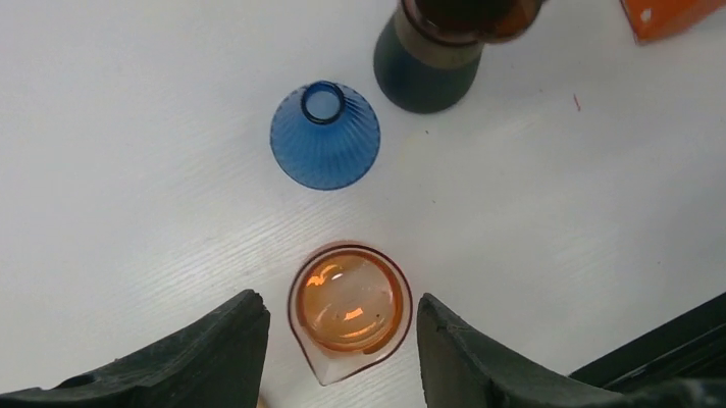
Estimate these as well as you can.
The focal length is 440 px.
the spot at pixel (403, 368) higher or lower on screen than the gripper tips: Lower
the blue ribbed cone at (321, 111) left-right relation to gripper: Left
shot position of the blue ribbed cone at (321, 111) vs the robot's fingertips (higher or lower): Higher
